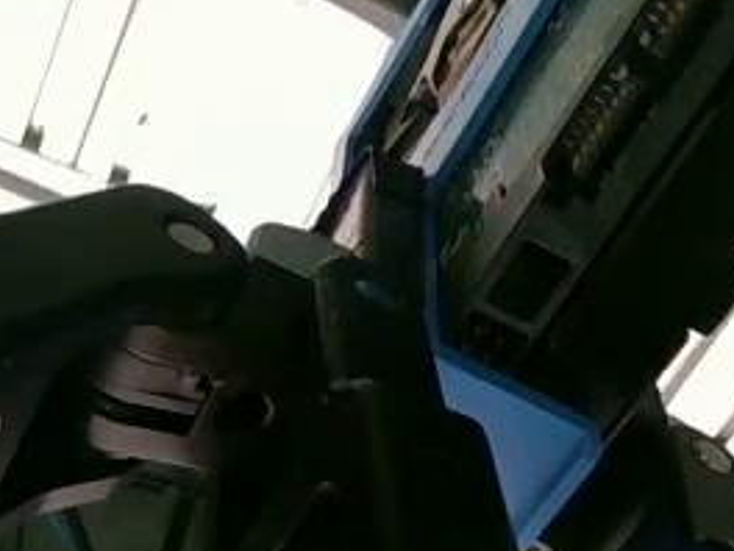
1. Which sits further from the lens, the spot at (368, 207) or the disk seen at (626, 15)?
spot at (368, 207)
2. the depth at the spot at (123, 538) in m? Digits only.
1.601
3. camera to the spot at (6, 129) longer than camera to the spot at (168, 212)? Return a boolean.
true
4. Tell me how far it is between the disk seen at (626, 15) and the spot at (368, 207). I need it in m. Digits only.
0.045
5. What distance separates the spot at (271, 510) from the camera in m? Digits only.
0.104
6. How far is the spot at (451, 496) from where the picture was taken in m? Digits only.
0.091
